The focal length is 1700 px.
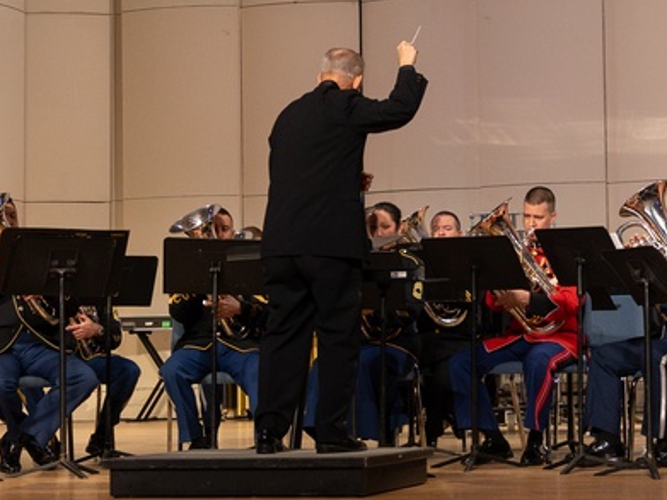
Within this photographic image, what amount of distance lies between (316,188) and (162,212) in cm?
661

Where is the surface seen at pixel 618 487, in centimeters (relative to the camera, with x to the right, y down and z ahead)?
(105, 87, 621)

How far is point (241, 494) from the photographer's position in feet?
19.5

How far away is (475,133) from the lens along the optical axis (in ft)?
40.1

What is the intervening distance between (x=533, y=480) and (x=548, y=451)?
1.14 metres

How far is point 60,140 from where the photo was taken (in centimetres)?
1274

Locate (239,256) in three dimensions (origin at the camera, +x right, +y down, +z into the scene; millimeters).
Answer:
(-373, 27, 6783)

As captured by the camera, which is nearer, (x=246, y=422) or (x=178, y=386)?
(x=178, y=386)

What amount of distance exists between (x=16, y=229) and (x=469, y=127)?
5.95m

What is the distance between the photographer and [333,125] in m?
6.29

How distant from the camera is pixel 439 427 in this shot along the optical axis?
8.49 m

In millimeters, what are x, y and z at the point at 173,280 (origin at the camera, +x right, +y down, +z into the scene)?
(-673, 129, 7174)

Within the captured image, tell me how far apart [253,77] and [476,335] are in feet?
18.7

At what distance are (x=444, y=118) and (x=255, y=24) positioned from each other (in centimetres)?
164

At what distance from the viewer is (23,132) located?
12.7m

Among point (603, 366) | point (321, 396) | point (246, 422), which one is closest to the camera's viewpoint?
point (321, 396)

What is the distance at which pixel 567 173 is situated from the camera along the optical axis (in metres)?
12.0

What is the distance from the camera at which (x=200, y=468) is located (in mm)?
5976

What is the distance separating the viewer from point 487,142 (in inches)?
479

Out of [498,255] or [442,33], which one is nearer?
[498,255]

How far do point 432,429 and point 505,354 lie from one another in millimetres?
726

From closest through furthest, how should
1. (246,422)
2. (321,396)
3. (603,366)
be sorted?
(321,396) → (603,366) → (246,422)
